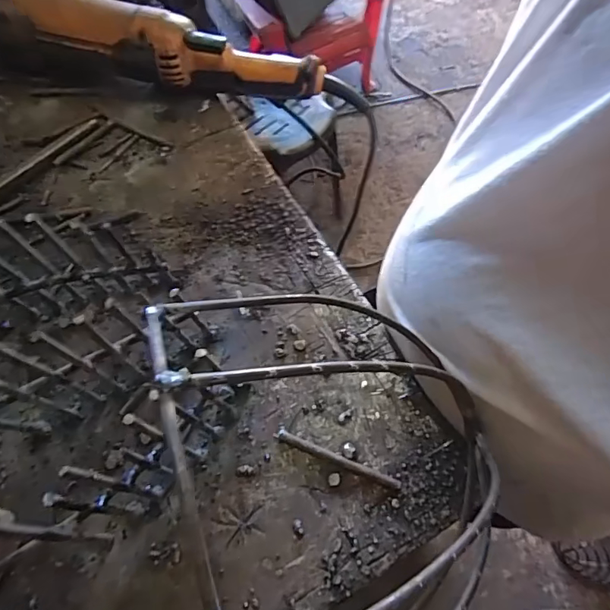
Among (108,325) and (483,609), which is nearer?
(108,325)

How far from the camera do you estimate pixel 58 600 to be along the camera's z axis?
30.8 centimetres

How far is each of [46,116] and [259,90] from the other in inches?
8.39

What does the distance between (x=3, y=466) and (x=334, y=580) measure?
9.54 inches

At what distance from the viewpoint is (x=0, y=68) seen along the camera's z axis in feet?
1.61

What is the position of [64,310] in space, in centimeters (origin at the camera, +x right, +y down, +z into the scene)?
(-19.5, 0.5, 39.4)

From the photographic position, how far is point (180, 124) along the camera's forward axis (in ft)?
1.56

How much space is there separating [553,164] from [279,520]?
0.26 metres

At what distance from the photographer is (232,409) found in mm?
356

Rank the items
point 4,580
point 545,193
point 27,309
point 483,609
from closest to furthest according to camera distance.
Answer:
1. point 545,193
2. point 4,580
3. point 27,309
4. point 483,609

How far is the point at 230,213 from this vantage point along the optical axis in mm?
432

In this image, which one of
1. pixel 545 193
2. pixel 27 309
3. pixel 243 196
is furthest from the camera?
pixel 243 196

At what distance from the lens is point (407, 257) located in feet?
1.08

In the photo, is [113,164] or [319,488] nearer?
[319,488]

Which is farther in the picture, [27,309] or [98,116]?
[98,116]

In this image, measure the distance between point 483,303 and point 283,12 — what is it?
143.2 cm

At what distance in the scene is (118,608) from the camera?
303 mm

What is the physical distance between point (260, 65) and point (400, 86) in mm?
1448

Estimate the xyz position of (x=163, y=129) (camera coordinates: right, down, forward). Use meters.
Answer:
(-0.137, -0.170, 0.473)

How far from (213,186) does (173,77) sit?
0.384ft

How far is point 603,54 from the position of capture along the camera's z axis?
0.614 ft

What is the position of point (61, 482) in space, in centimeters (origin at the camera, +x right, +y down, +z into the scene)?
(-16.9, 12.4, 34.0)

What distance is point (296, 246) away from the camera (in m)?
0.41
